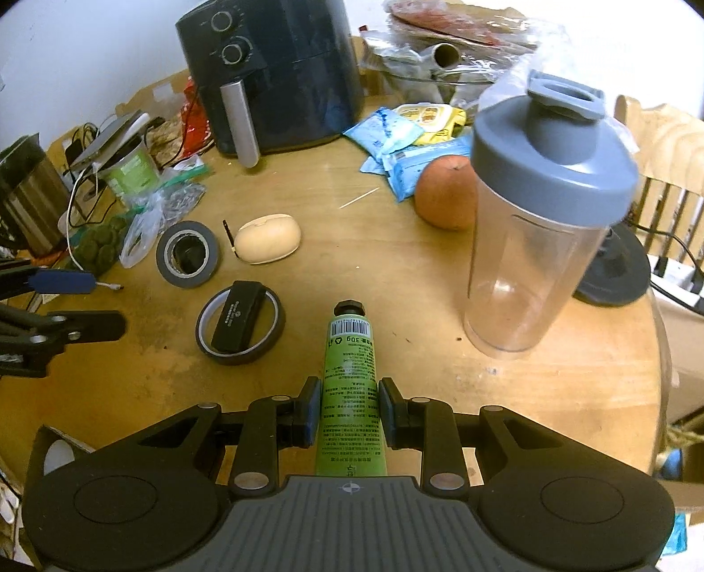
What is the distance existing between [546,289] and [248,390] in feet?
0.769

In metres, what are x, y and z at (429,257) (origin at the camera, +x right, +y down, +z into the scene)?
(0.075, -0.029, 0.323)

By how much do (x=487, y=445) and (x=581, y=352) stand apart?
0.224 meters

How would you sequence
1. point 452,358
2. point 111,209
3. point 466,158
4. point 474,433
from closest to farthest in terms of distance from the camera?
1. point 474,433
2. point 452,358
3. point 466,158
4. point 111,209

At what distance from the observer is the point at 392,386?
12.8cm

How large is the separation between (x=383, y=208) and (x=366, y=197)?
3.0 cm

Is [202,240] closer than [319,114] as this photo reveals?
Yes

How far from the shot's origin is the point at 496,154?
127mm

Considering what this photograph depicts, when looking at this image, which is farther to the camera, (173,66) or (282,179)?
(173,66)

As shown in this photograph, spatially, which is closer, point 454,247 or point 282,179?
point 454,247

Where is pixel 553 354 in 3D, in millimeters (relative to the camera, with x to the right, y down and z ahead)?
(167, 54, 238)

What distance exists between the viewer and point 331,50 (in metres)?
0.404

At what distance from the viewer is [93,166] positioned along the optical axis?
1.252 ft

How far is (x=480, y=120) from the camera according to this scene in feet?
0.472

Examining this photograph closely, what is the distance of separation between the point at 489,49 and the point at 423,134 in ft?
0.512

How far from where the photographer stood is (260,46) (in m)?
0.362

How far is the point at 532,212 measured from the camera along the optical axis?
129 mm

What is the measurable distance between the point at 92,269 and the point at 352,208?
1.286 feet

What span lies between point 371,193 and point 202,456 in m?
0.374

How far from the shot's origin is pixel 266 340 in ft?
0.913

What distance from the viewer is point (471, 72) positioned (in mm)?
358

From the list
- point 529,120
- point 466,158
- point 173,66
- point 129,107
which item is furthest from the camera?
point 129,107

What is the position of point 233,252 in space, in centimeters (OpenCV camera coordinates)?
(-13.7, -4.0, 37.3)
